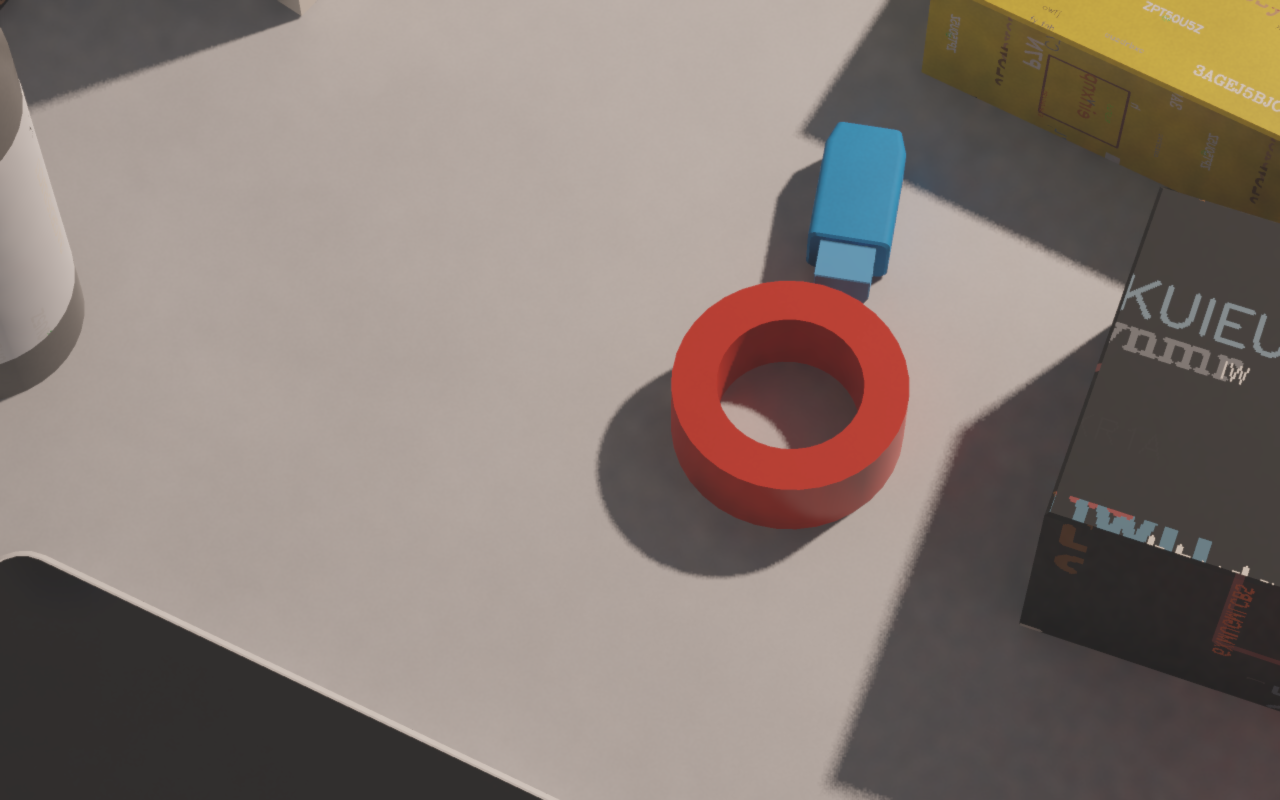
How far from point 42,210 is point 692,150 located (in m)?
0.15

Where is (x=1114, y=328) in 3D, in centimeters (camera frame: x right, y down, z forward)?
(9.8, -1.5, 67.8)

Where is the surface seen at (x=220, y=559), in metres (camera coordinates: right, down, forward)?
(-0.091, 0.035, 0.714)

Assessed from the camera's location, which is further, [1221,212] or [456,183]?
[456,183]

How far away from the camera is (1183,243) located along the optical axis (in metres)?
0.69

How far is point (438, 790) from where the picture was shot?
679mm

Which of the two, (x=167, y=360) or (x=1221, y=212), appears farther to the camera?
(x=167, y=360)

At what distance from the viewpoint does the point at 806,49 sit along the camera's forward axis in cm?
77.7

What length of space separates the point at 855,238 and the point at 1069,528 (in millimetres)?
105

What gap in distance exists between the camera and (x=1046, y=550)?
2.202 ft

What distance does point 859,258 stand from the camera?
73.4cm

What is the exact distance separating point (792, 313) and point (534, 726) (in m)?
0.11

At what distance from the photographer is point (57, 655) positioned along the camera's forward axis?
0.69m

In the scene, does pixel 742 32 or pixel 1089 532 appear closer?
pixel 1089 532

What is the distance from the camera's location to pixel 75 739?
26.97 inches

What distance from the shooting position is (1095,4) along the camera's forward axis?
0.74 m

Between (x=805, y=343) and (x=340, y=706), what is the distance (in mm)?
131
